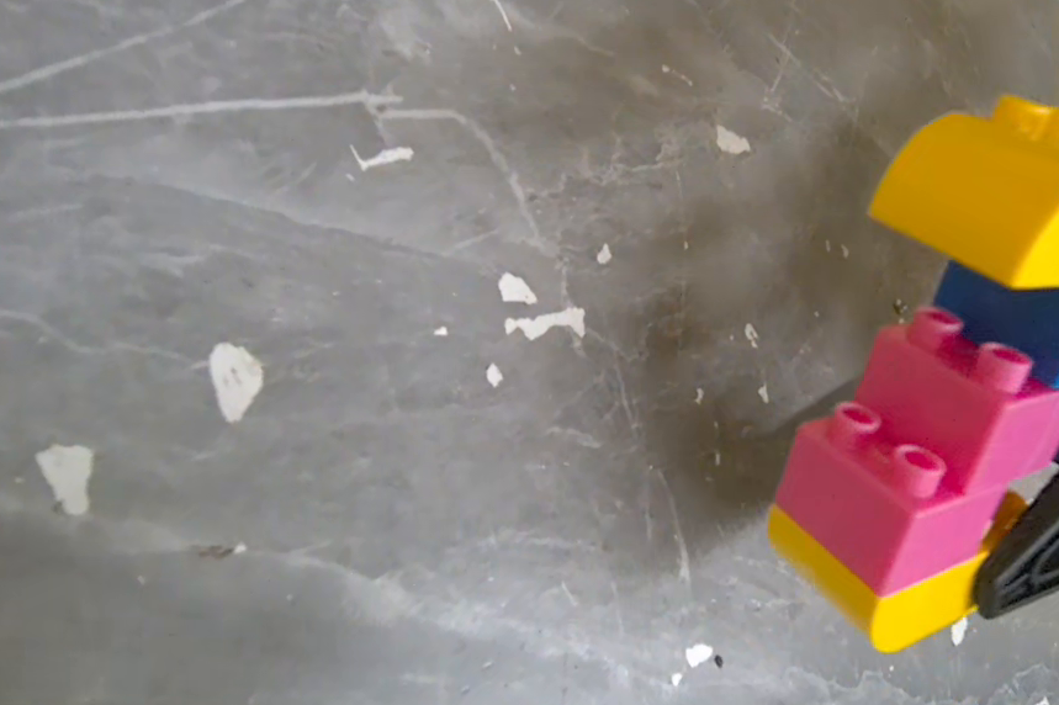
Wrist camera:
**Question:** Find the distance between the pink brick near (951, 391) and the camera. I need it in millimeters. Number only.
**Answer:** 162

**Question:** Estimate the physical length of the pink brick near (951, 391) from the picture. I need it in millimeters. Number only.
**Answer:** 44

